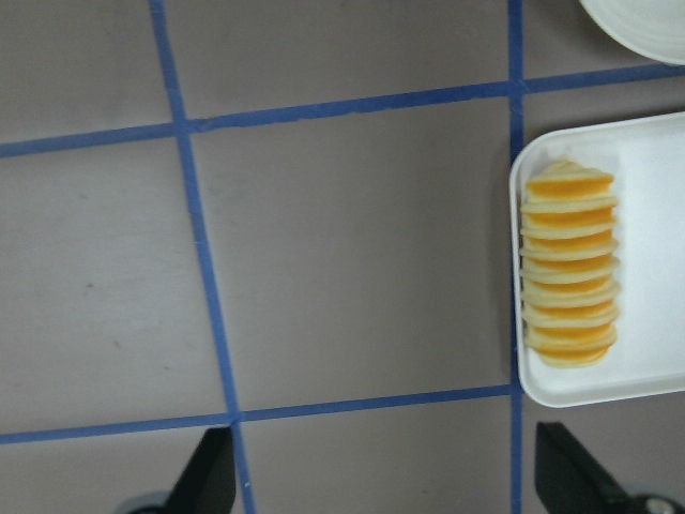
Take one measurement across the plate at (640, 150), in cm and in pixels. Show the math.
True size: about 22.1 cm
Edge pixels: (597, 125), (597, 402)
Size in the image = 402 - 125 = 277 px
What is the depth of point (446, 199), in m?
0.369
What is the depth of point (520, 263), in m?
0.377
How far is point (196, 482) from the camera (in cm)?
11.5
